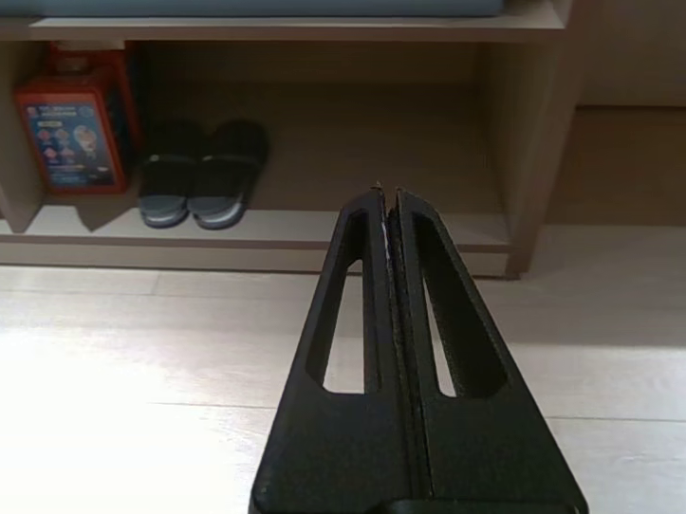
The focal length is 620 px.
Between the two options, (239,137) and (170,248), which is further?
(239,137)

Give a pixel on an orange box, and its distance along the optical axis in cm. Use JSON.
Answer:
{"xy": [75, 130], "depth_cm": 97.1}

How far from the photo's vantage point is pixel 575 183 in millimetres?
1178

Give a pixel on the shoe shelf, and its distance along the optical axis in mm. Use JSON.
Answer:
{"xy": [254, 239], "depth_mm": 982}

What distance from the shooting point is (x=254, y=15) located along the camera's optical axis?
0.74 meters

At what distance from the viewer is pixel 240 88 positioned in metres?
1.28

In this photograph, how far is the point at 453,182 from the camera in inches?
42.21

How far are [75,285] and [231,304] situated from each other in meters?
0.27

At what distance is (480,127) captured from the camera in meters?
1.18

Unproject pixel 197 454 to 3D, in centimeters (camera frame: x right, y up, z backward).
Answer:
(-18.9, -25.7, -80.8)

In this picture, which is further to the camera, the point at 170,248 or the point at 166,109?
the point at 166,109

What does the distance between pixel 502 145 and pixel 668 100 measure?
567 mm

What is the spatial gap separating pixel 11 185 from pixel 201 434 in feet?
1.63

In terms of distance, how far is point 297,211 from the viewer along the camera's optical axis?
1.03 metres

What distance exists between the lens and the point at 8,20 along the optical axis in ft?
2.45

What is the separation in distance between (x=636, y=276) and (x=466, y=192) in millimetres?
307

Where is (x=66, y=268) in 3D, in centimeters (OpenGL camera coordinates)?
(-46.9, -1.9, -104.0)

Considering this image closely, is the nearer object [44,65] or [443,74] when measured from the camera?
[44,65]

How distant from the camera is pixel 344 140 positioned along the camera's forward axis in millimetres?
1158
